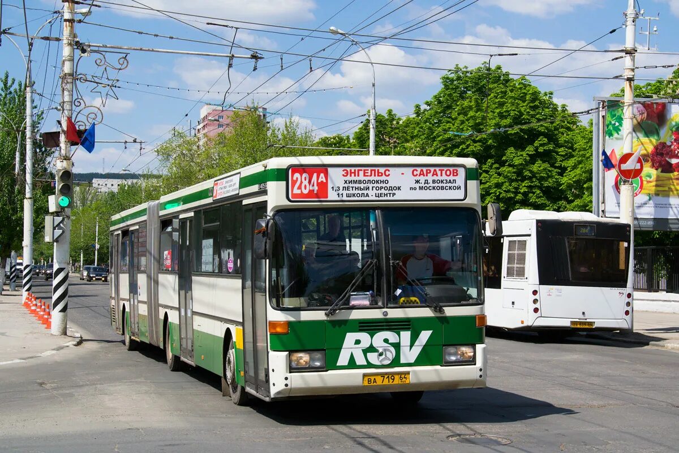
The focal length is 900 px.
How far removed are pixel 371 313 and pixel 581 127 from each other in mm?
46282

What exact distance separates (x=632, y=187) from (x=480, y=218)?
559 inches

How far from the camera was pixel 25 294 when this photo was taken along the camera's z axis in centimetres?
3831

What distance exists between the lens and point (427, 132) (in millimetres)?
46938

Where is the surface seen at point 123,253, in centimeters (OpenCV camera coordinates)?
(-480, 61, 1994)

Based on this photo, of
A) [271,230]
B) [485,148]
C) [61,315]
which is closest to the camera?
[271,230]

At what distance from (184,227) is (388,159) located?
5.07 metres

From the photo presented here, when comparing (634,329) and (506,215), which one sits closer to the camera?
(634,329)

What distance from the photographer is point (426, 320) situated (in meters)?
9.52

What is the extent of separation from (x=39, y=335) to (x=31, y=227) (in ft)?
63.8

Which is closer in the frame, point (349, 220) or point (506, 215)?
point (349, 220)

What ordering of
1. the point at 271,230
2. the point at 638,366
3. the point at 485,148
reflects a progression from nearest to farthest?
1. the point at 271,230
2. the point at 638,366
3. the point at 485,148

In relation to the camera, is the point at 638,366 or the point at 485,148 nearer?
the point at 638,366

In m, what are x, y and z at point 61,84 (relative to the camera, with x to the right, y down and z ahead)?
(-6.65, -3.39, 21.44)

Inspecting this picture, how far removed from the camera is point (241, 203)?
35.3 ft

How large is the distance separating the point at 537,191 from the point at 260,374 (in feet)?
118

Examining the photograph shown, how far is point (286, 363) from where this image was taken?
30.2 feet

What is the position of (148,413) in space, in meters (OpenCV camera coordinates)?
(-2.24, 2.18, 10.51)

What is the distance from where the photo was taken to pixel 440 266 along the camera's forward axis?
31.8ft

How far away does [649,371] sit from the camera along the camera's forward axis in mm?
15305

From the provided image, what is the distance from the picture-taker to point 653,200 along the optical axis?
3125 centimetres

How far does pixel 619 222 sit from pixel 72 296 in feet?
114

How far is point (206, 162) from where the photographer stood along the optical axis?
2522 inches
